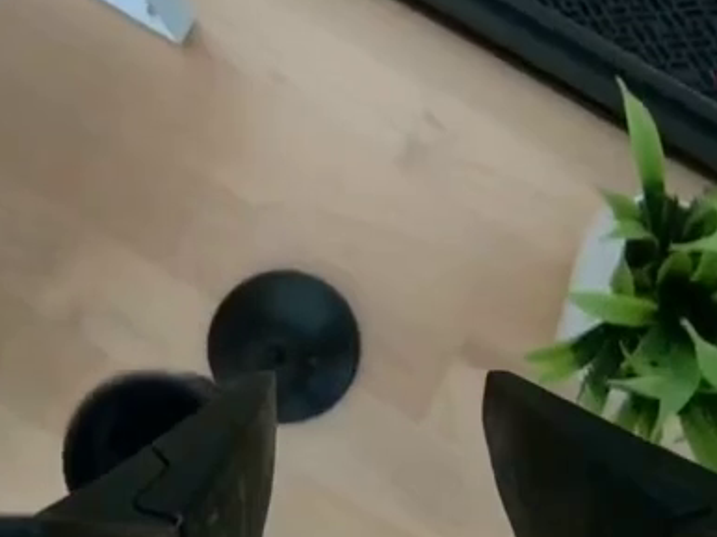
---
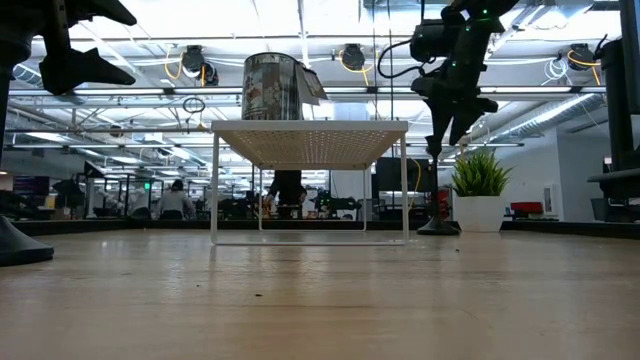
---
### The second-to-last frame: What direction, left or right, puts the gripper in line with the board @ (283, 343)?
left

